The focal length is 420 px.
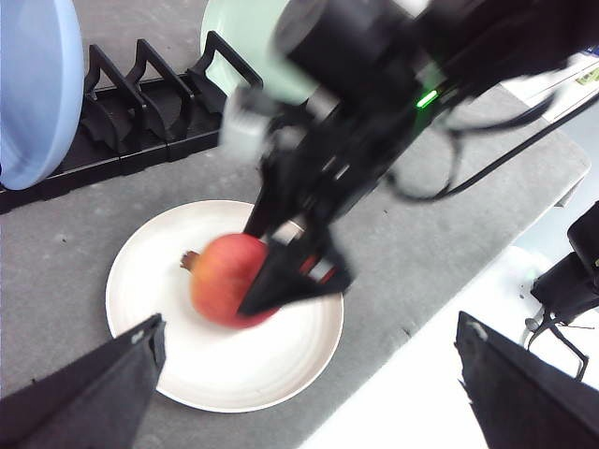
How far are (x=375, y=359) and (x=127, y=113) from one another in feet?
1.25

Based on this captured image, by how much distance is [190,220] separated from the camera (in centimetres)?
41.6

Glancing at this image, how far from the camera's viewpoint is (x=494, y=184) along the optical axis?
25.75 inches

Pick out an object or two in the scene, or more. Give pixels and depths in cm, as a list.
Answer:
- blue plate [33, 89]: 36.9 cm

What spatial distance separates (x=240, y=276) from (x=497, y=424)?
0.25 metres

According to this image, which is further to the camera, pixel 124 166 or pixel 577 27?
pixel 124 166

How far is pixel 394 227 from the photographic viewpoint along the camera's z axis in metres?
0.53

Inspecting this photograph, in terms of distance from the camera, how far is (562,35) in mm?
207

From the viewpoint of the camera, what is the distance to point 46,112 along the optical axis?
0.33 meters

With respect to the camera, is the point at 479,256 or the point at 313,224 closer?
the point at 313,224

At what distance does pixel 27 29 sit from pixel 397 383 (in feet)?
1.49

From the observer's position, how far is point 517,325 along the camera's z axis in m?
0.49

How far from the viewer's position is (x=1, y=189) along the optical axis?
0.36m

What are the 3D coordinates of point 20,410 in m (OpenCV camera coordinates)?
(-0.052, 0.033, 0.076)

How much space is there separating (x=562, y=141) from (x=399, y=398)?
665 mm

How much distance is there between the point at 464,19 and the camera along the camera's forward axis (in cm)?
22.0

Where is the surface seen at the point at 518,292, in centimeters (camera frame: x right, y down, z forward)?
(25.3, 8.4, 52.4)
